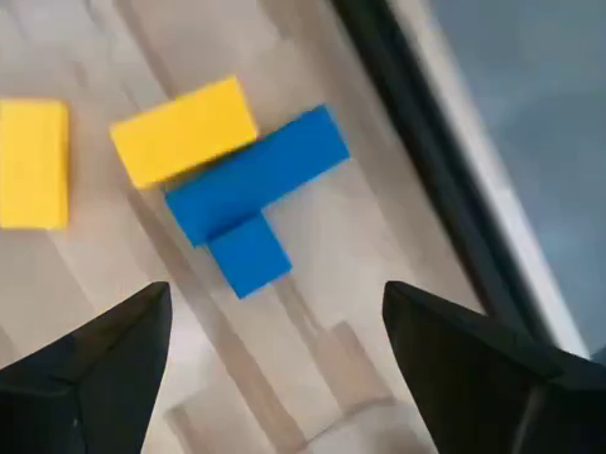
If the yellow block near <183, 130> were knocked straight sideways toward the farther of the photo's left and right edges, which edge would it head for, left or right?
right

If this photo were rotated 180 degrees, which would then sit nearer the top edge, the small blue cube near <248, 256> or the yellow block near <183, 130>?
the small blue cube

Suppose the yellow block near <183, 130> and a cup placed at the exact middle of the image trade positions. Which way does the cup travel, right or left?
left

